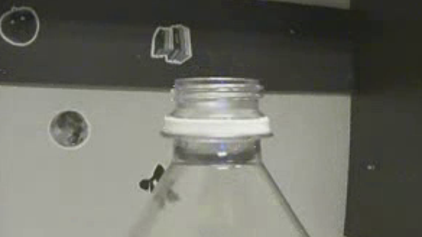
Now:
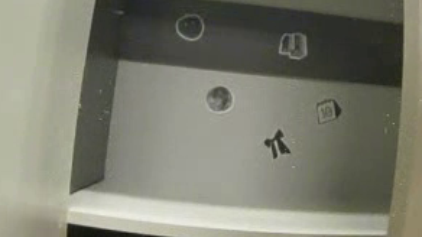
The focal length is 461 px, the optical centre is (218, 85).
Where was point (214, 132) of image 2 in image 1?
[66, 178]
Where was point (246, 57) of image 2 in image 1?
[104, 64]
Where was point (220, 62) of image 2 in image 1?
[67, 75]
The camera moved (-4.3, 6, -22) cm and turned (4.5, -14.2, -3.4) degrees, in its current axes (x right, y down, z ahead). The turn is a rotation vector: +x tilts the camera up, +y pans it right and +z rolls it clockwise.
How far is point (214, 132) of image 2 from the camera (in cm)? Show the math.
Same point in image 1: (66, 178)
Lens distortion: too large to triangulate
Depth by eye ≈ 69.0 cm
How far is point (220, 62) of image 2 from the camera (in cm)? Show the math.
Same point in image 1: (67, 75)
Lens distortion: too large to triangulate
Depth by eye ≈ 69.3 cm
